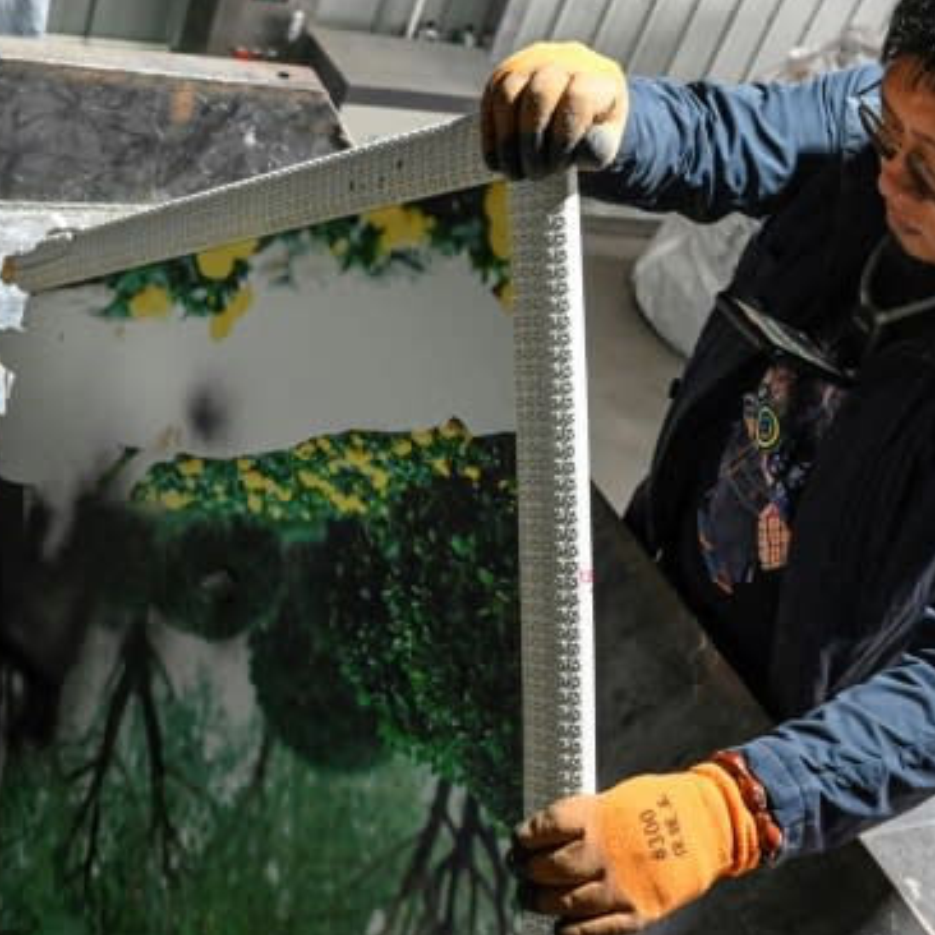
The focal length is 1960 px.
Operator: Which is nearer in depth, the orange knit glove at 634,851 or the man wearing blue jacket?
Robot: orange knit glove
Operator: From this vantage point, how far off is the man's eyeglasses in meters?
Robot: 1.43
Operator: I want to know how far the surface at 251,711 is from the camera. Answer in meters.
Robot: 1.46
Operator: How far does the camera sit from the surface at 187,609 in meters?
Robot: 1.52
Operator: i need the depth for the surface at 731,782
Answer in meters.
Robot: 1.30
